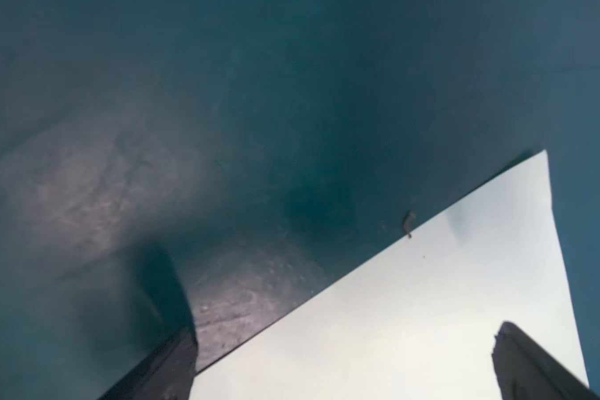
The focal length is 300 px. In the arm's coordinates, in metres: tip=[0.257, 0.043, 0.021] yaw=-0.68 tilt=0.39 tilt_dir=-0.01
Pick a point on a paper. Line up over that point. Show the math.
Paper: pixel (430, 313)
Going straight down, the gripper lands at: (330, 301)
Error right in the picture ≈ 0.042 m
Error up in the picture ≈ -0.015 m
Picture right, in the arm's axes = (cos(yaw), sin(yaw)) = (cos(-0.68), sin(-0.68)) = (0.778, -0.629)
Picture up, in the arm's axes = (-sin(yaw), cos(yaw)) = (0.629, 0.778)
Move = error right * picture right + error up * picture up = 0.042 * (0.778, -0.629) + (-0.015) * (0.629, 0.778) = (0.023, -0.038) m
New position = tip + move = (0.257, 0.043) + (0.023, -0.038) = (0.280, 0.005) m
Distance to move = sqrt(0.023^2 + (-0.038)^2) = 0.044 m
Lined up to begin with (within 0.02 m)? 0.044 >= 0.02, so no
